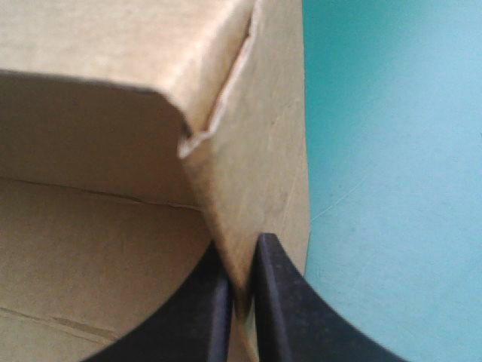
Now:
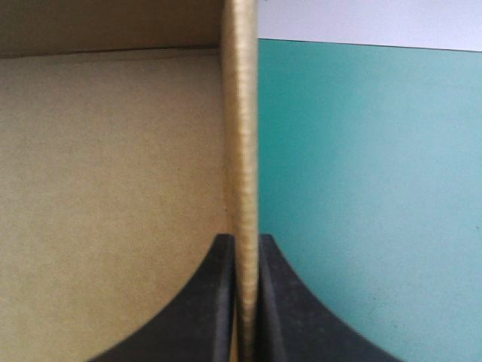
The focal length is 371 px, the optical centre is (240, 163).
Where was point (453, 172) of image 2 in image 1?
[475, 69]
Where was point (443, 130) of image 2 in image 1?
[471, 27]
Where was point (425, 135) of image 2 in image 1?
[448, 29]
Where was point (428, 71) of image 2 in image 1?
out of view
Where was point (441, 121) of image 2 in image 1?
[470, 19]
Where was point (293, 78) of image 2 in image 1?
out of view
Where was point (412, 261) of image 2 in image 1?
[399, 154]
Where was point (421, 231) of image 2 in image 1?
[419, 124]
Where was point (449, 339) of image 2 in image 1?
[431, 249]
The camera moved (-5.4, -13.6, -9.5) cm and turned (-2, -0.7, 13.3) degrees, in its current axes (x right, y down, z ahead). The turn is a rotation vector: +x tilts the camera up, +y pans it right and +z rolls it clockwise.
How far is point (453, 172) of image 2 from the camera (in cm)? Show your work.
Match in image 1: (475, 69)
Lens distortion: small
Without the rotation = (475, 69) rotated by (2, 0.7, -13.3) degrees = (454, 1)
Disparity in y = 1 - 172 = -171 px
Pixels from centre = 1 - 163 = -162 px
Depth = (focal length × move down - pixels from centre × move ahead) / disparity = (371 × (-13.6) - (-162) × (-9.5)) / (-171) = (-5045.6 - 1539) / (-171) = -6584.6 / (-171) = 38.5 cm
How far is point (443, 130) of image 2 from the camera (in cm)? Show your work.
Match in image 1: (471, 27)
Lens distortion: small
Without the rotation = (471, 27) rotated by (2, 0.7, -13.3) degrees = (441, -40)
Disparity in y = -40 - 130 = -170 px
Pixels from centre = -40 - 163 = -203 px
Depth = (focal length × move down - pixels from centre × move ahead) / disparity = (371 × (-13.6) - (-203) × (-9.5)) / (-170) = (-5045.6 - 1928.5) / (-170) = -6974.1 / (-170) = 41.0 cm
